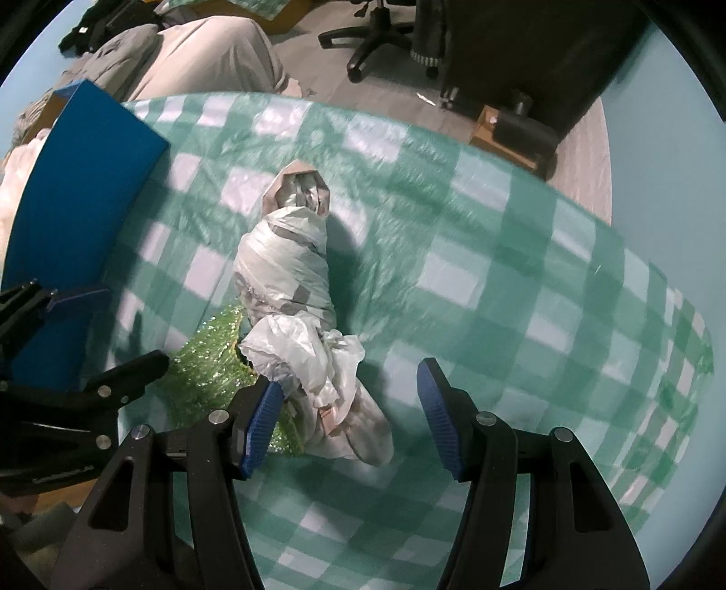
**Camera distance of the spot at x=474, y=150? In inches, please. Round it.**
6 inches

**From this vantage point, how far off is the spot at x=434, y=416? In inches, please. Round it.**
4 inches

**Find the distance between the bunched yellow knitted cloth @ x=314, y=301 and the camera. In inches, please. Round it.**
no bunched yellow knitted cloth visible

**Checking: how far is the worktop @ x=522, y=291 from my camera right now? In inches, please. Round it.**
5 inches

